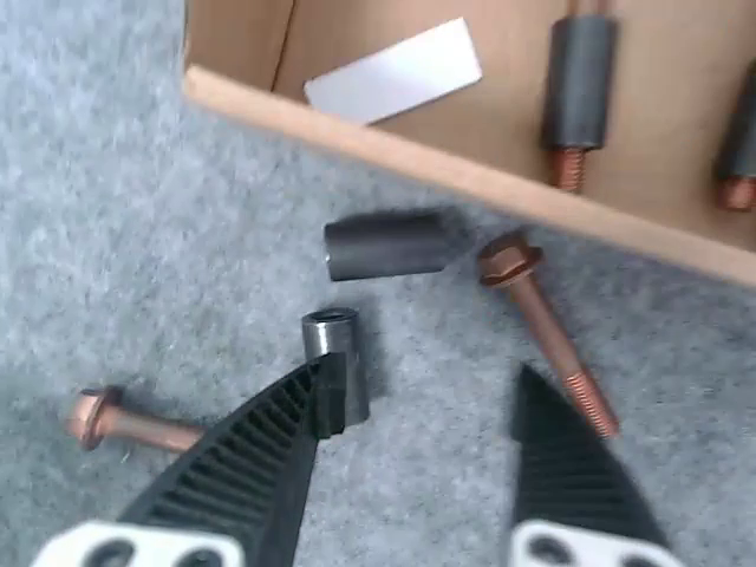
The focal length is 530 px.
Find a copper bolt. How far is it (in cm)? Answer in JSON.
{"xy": [549, 330], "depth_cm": 16.4}
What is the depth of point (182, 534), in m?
0.075
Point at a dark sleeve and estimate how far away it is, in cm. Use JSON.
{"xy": [334, 336], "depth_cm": 15.8}
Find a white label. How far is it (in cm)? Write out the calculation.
Location: (397, 73)
Endpoints: (381, 50), (407, 111)
Size in pixels = sqrt((407 - 381)^2 + (111 - 50)^2) = 66 px
True size ≈ 1.9 cm
Depth = focal length * true size / size in pixels = 530 * 1.9 / 66 = 15.3 cm
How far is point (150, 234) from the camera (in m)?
0.167
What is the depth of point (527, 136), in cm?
16.2
